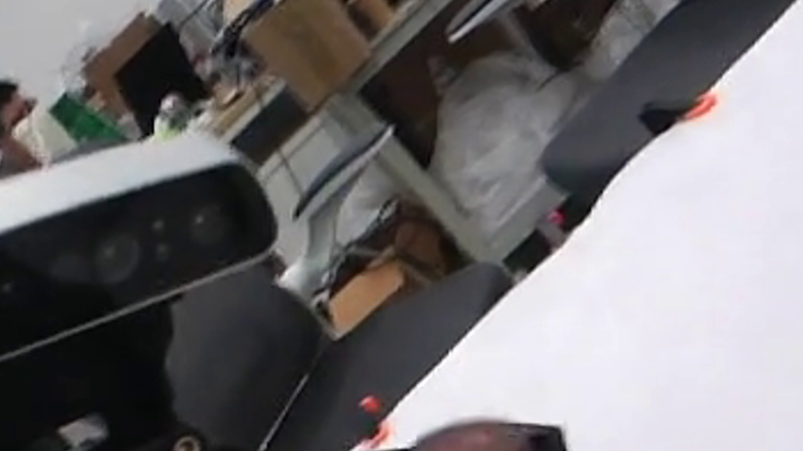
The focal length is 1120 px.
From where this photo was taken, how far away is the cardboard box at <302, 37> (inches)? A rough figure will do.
94 inches.
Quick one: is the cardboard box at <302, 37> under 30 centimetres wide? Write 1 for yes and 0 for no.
1
